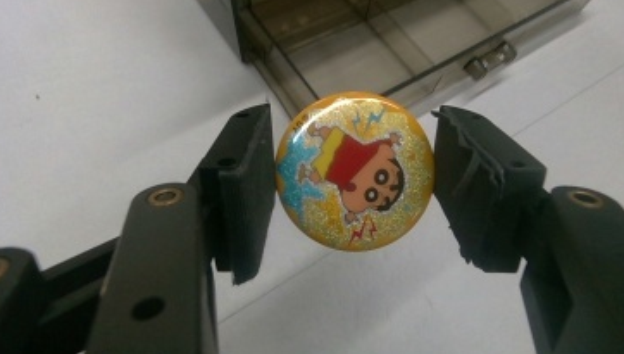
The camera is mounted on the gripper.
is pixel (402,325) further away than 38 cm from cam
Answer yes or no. no
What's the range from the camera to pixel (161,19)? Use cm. about 22.8 cm
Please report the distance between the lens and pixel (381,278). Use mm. about 167 mm
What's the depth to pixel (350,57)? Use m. about 0.222 m
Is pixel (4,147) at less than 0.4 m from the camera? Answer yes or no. yes
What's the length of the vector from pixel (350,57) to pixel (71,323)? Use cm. about 19.5 cm
